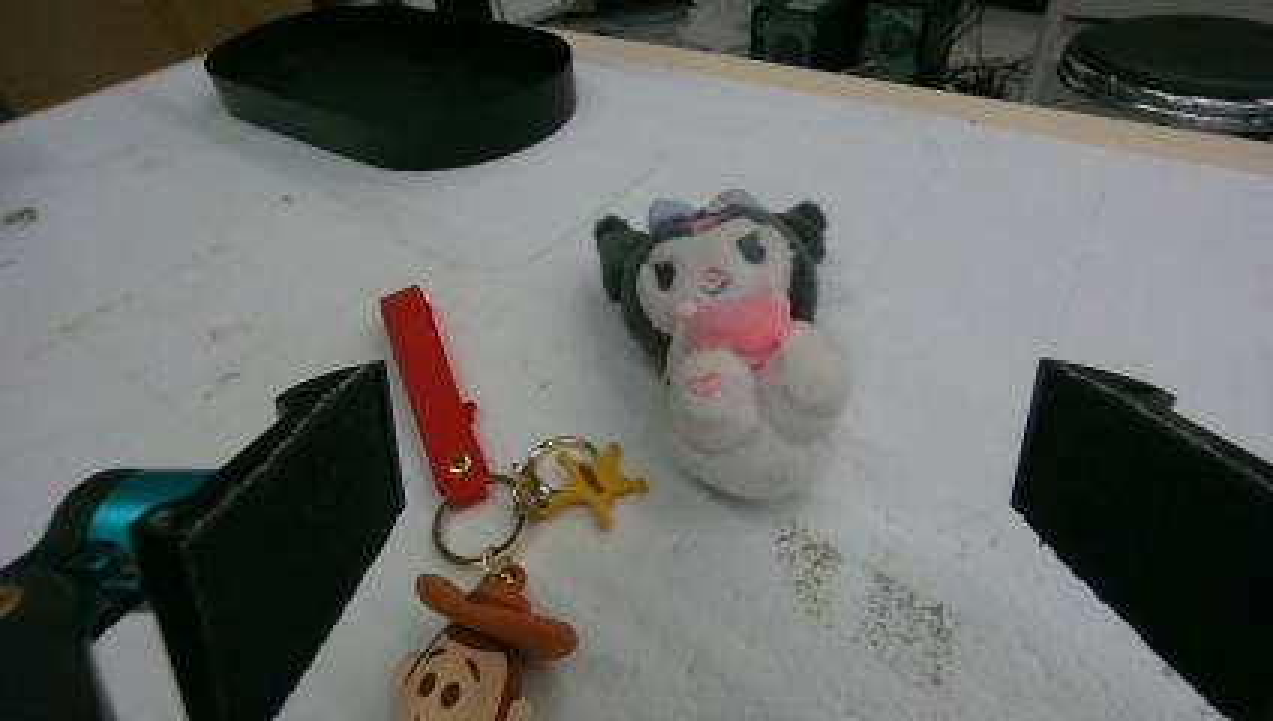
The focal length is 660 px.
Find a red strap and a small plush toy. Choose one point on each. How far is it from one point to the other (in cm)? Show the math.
Red strap: at (433, 395), depth ≈ 22.0 cm
Small plush toy: at (731, 340), depth ≈ 16.9 cm
Gap across the image ≈ 9.4 cm
Depth gap = 22.0 - 16.9 = 5.1 cm
Total distance = sqrt(gap across the image^2 + depth gap^2) = sqrt(9.4^2 + 5.1^2) = 10.7 cm
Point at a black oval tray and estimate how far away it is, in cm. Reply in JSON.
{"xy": [394, 85], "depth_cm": 46.7}
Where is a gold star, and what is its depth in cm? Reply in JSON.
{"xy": [592, 485], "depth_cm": 20.1}
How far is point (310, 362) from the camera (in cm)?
25.6
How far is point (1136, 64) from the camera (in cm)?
85.1
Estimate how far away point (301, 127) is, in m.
0.40
